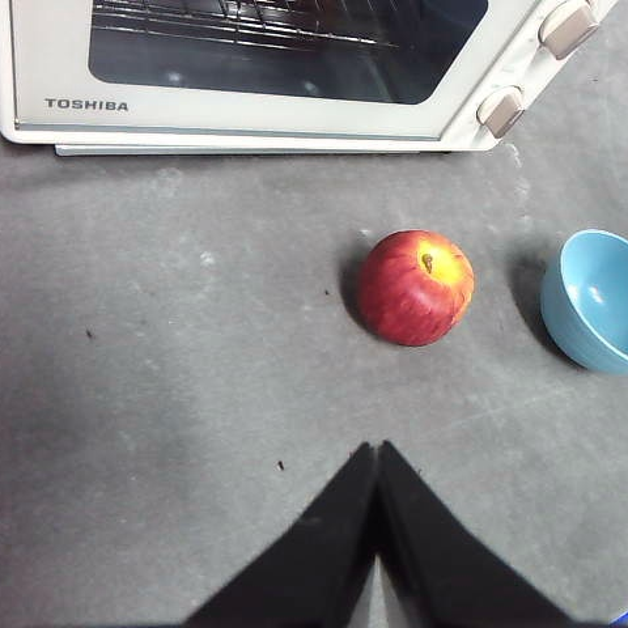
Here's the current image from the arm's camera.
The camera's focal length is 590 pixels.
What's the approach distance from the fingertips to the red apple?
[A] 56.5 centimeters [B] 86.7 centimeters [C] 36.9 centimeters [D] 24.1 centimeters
D
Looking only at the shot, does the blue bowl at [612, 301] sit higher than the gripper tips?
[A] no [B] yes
B
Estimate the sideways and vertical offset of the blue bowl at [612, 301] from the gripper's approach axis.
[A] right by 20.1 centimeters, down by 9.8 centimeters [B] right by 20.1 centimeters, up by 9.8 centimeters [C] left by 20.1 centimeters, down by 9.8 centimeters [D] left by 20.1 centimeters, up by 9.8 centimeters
A
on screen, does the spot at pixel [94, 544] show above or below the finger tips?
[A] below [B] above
A
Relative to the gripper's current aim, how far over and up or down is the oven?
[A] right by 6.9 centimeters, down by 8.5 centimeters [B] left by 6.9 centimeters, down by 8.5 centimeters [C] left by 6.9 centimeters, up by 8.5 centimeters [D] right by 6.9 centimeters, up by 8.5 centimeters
C
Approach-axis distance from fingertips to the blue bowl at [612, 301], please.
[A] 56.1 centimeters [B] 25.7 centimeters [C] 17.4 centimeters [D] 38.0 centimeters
D
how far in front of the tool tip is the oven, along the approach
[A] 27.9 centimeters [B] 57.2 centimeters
A
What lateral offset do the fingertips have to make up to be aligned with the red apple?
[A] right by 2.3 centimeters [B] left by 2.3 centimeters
A
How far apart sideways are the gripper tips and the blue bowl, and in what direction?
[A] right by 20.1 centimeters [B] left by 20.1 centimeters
A
